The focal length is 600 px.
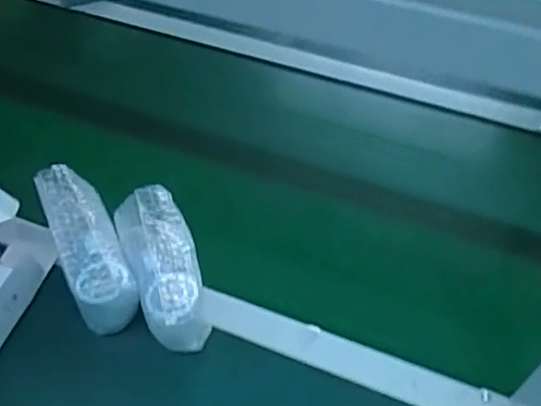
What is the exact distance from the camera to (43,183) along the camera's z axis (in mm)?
704

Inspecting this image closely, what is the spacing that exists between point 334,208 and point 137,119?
1.101 feet

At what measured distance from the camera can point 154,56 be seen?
978 millimetres

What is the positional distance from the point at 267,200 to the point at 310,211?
6.3 cm

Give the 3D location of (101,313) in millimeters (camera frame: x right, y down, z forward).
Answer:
(-187, 122, 668)

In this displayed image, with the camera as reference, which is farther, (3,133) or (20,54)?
(20,54)

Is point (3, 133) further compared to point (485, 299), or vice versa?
point (3, 133)

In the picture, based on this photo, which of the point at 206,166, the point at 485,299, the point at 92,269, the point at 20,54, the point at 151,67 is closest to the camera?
the point at 92,269

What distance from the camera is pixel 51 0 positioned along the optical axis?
3.391 feet

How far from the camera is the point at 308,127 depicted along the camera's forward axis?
2.743 ft

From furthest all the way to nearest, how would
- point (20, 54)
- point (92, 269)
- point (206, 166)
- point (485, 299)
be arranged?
point (20, 54), point (206, 166), point (485, 299), point (92, 269)

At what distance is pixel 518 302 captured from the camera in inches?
29.89

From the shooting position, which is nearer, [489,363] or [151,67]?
[489,363]

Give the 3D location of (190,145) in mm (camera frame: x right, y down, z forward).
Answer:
(-117, -84, 880)

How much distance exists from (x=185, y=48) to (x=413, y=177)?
1.378 ft

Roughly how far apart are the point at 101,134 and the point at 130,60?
0.503ft

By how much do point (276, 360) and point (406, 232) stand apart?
0.246m

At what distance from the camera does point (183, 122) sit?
0.898 meters

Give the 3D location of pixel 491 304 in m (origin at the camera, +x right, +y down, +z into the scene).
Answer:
(0.287, 0.132, 0.771)

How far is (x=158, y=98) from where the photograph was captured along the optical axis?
92.3cm

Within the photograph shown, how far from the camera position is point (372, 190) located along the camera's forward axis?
78.7 cm

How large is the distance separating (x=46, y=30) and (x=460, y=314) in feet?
2.703

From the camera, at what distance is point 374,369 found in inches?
26.22
